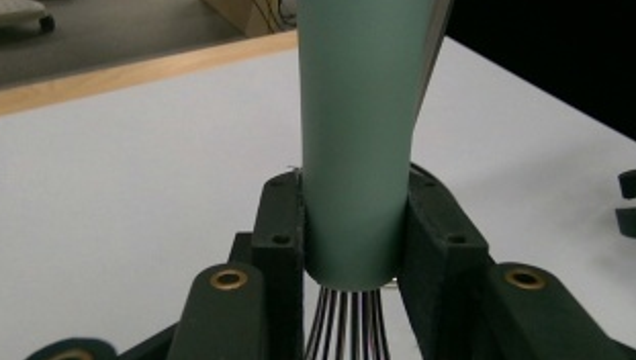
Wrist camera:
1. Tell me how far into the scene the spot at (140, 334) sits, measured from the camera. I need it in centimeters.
26.1 cm
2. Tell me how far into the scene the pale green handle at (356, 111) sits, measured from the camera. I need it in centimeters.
8.1 cm
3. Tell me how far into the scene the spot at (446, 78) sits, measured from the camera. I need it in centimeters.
53.8 cm
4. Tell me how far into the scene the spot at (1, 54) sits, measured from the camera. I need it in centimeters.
156.7 cm
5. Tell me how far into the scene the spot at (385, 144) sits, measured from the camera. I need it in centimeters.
8.5 cm
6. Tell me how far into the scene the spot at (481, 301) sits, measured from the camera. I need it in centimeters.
7.5 cm
